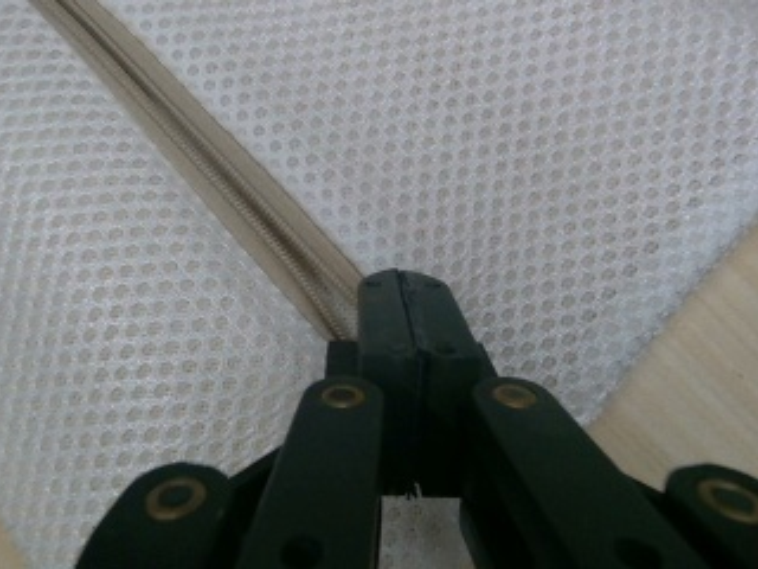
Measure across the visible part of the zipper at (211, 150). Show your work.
Real size ≈ 1.2 cm
Endpoints: (185, 175), (229, 135)
Apparent size = √((229 - 185)² + (175 - 135)²) = 59 px
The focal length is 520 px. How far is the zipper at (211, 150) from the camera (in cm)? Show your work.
Depth = focal length · real size / apparent size = 520 · 1.2 / 59 = 10.6 cm
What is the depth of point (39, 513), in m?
0.110
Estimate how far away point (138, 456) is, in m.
0.094
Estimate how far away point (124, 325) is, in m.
0.099
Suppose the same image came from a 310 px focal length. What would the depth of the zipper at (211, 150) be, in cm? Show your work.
Depth = focal length · real size / apparent size = 310 · 1.2 / 59 = 6.3 cm
